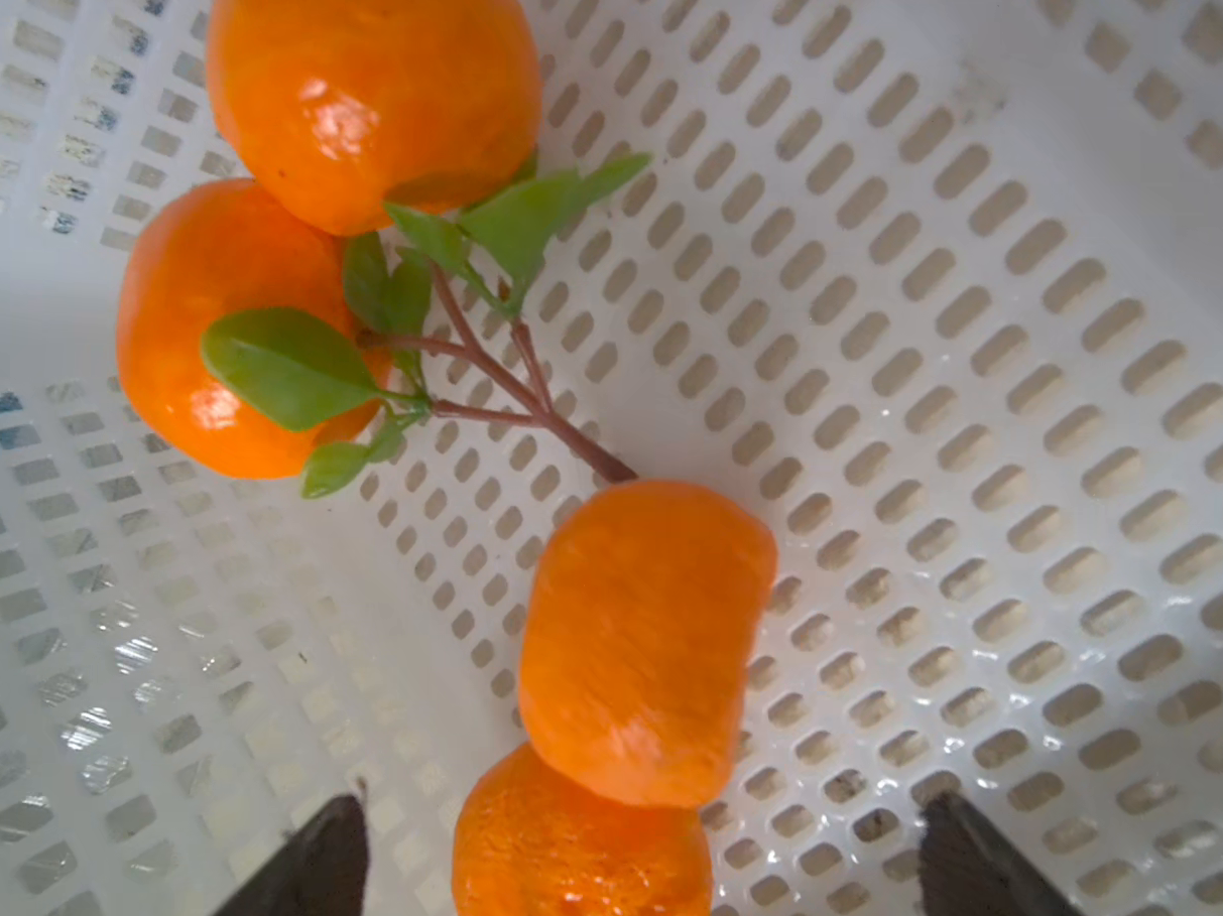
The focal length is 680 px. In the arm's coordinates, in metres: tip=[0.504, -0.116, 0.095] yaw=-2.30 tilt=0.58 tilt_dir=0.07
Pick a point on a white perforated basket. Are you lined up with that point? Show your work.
White perforated basket: pixel (1155, 386)
Where the gripper would land: (725, 745)
Offset right in the image ≈ 0.069 m
Offset up in the image ≈ 0.062 m
Image right, in the arm's axes = (cos(yaw), sin(yaw)) = (cos(-2.30), sin(-2.30)) = (-0.666, -0.746)
Image up, in the arm's axes = (-sin(yaw), cos(yaw)) = (0.746, -0.666)
Move = offset right · image right + offset up · image up = 0.069 · (-0.666, -0.746) + 0.062 · (0.746, -0.666) = (0.000, -0.093) m
Goal = tip + move = (0.504, -0.116) + (0.000, -0.093) = (0.504, -0.209) m
Distance to move = √(0.000² + (-0.093)²) = 0.093 m
Lined up (within 0.02 m)? 0.093 ≥ 0.02, so no
